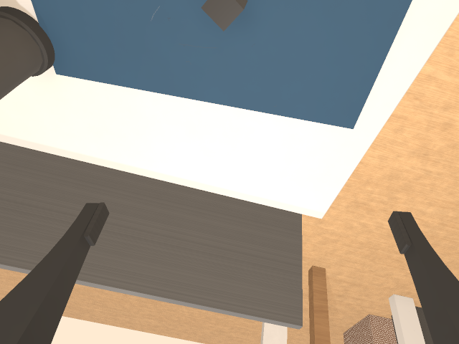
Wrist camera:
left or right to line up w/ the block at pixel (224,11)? Left.
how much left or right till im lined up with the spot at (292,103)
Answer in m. Right by 0.054 metres.
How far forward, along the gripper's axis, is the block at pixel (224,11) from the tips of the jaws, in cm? 30.2 centimetres.
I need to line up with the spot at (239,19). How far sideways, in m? Left by 0.021 metres.
